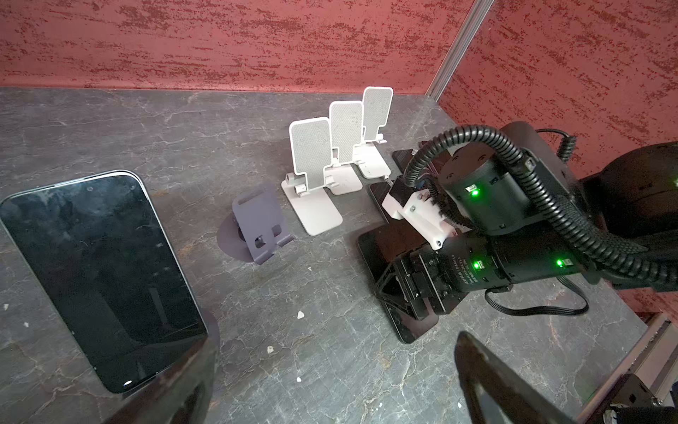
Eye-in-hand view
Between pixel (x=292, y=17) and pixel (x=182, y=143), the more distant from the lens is pixel (x=292, y=17).
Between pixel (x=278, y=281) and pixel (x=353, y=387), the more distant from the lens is pixel (x=278, y=281).
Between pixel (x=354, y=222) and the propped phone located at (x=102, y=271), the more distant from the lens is pixel (x=354, y=222).
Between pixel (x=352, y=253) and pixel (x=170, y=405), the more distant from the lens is pixel (x=352, y=253).
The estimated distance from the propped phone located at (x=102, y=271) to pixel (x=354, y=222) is 309 mm.
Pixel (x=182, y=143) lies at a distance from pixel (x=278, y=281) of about 285 mm.
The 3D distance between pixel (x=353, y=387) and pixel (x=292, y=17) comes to 613 mm.
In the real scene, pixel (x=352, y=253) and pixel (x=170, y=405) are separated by 310 mm, point to point.
